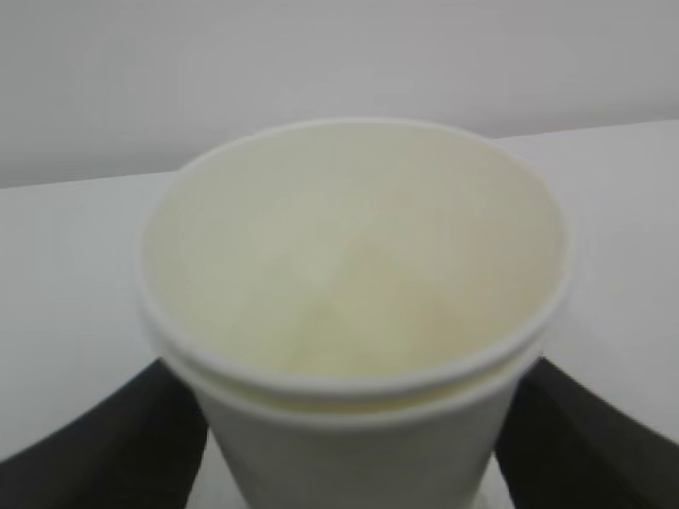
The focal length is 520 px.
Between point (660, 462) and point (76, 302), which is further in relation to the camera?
point (76, 302)

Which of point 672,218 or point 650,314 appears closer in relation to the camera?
point 650,314

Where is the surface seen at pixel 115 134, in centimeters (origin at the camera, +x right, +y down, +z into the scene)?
(-12.4, -5.7, 29.1)

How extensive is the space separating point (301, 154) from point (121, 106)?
208mm

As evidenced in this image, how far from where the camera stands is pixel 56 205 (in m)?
0.252

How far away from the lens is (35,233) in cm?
23.3

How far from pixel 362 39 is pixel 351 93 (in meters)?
0.031

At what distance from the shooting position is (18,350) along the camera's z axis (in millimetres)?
176

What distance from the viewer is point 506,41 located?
0.966 ft

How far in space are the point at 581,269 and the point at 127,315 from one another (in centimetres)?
17.1

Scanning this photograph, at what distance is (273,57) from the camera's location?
0.279 metres

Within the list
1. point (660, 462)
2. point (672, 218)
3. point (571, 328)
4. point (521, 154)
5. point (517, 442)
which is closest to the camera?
point (660, 462)

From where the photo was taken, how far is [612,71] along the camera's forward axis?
317 millimetres

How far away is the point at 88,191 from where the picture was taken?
26.3 cm

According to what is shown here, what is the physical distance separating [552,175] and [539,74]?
81 millimetres

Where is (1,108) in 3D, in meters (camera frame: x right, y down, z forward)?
(-0.175, -0.067, 0.273)

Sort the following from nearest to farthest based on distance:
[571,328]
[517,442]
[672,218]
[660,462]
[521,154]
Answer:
[660,462] < [517,442] < [571,328] < [672,218] < [521,154]

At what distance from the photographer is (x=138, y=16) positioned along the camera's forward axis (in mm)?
256

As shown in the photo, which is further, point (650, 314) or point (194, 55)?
point (194, 55)

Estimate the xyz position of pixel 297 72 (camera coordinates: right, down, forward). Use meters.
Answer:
(-0.023, -0.090, 0.286)

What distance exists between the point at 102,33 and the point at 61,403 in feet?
0.602

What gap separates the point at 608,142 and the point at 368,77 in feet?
0.451

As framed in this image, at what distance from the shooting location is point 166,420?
89 millimetres
